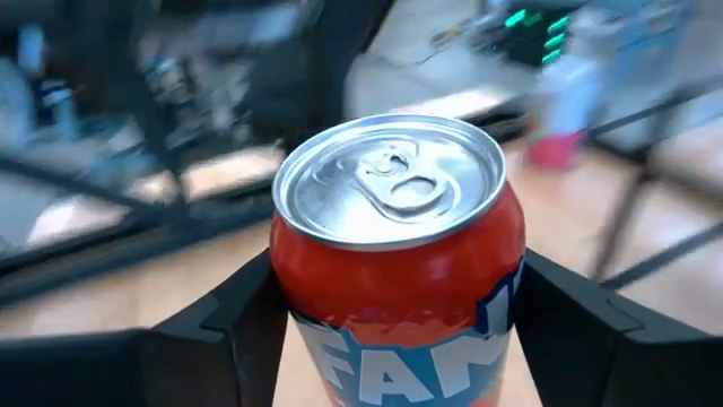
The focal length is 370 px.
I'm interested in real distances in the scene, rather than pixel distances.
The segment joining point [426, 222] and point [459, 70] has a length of three hundred forty-two centimetres.
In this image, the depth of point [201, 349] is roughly six centimetres.
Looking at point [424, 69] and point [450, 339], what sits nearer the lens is point [450, 339].
